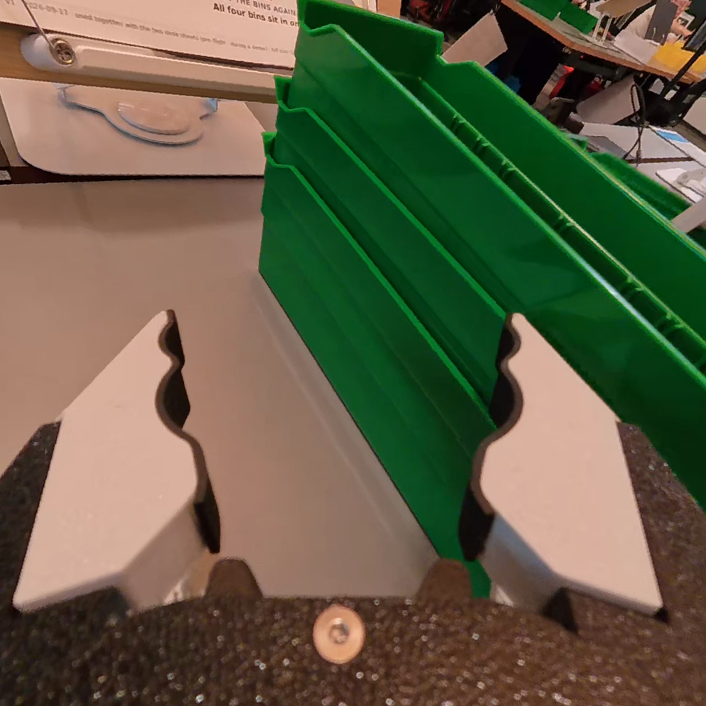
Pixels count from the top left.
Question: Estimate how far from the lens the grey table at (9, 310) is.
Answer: roughly 0.230m

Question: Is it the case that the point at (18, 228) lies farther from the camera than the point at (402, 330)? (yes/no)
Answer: yes

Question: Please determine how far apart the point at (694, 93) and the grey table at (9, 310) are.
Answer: roughly 5.217m

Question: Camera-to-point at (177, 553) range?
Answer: roughly 0.066m

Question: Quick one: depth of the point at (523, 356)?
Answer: roughly 0.108m

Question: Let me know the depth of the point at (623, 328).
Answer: roughly 0.124m

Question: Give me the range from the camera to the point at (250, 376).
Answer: roughly 0.260m

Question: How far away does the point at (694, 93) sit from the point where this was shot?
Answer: roughly 3.697m

